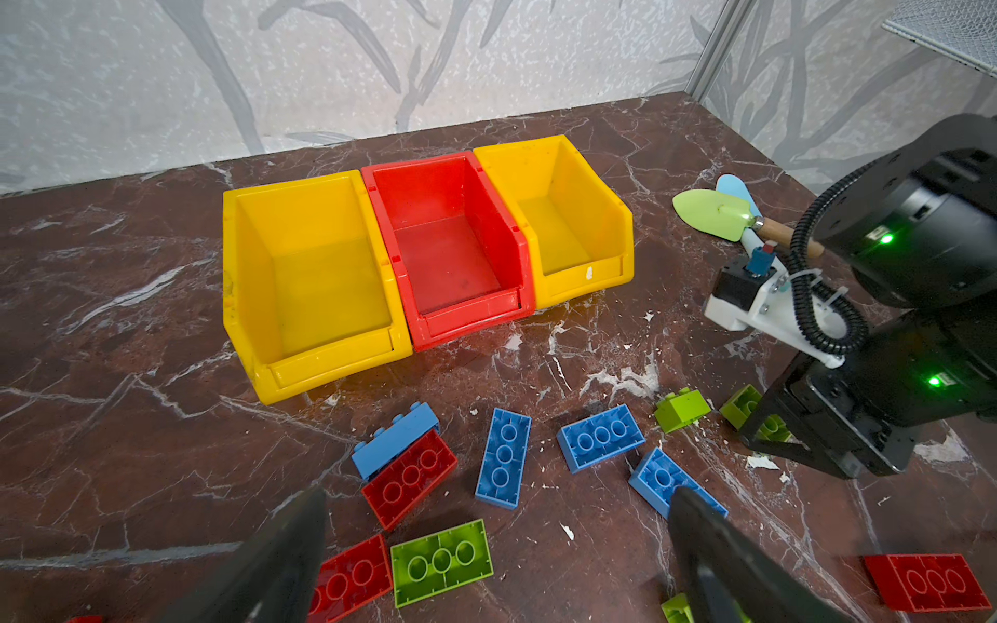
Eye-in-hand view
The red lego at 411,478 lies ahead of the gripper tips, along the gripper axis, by 123mm.
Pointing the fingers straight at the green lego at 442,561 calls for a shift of 35mm to the left and 160mm down.
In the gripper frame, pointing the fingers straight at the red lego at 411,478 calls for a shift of 63mm to the left and 137mm down.
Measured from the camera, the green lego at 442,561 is 236mm away.
